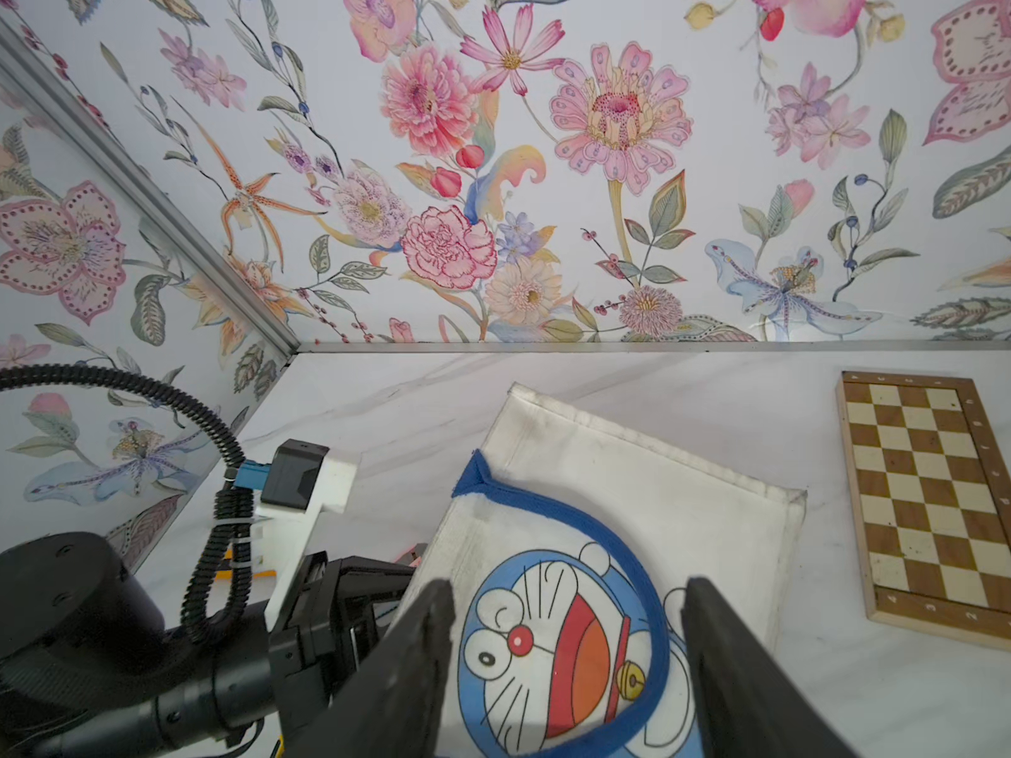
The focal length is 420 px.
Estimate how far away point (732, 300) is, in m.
0.586
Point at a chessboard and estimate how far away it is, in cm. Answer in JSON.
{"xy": [938, 506], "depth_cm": 38.6}
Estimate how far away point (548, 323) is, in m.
0.681
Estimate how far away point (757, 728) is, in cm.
6.4
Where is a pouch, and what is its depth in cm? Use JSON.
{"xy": [630, 472], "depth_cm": 27.6}
